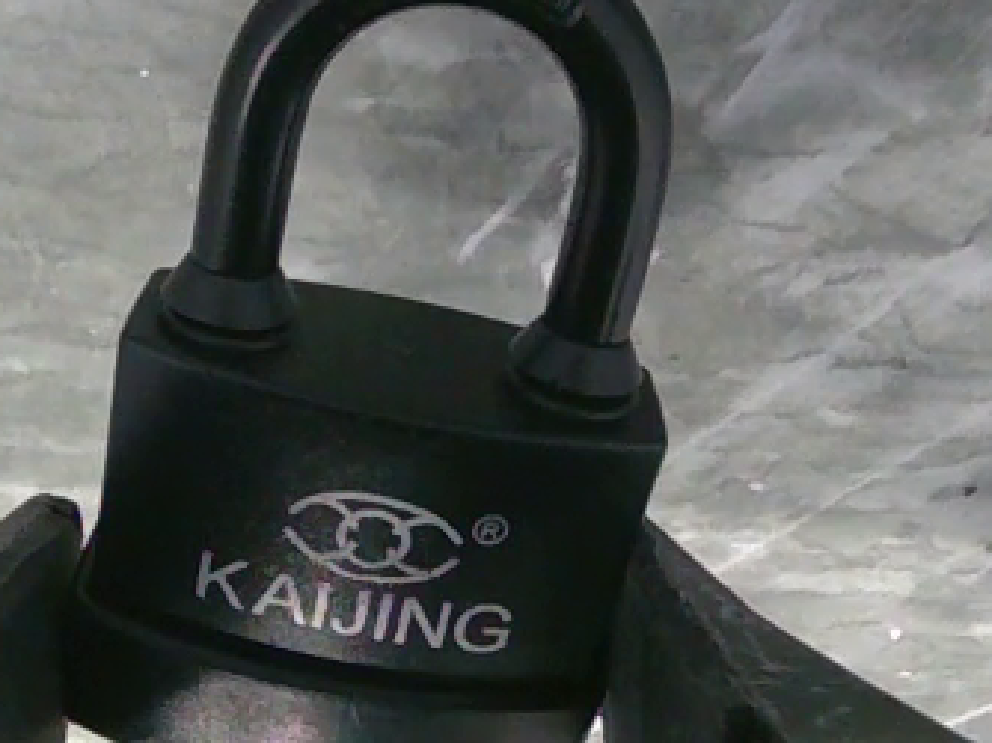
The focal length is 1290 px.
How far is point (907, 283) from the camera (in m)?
0.176
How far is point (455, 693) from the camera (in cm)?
9.0
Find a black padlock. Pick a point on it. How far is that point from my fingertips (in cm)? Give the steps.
Where the fingertips would meet: pixel (351, 527), depth ≈ 14.9 cm
Black padlock: pixel (390, 474), depth ≈ 11.7 cm
Ahead = object depth - fingertip depth = 11.7 - 14.9 = -3.2 cm
Right of the fingertips ≈ 0.5 cm
Down from the fingertips ≈ -0.9 cm
Distance = √(ahead² + right² + down²) = √((-3.2)² + 0.5² + (-0.9)²) = 3.4 cm
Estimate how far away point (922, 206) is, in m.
0.165
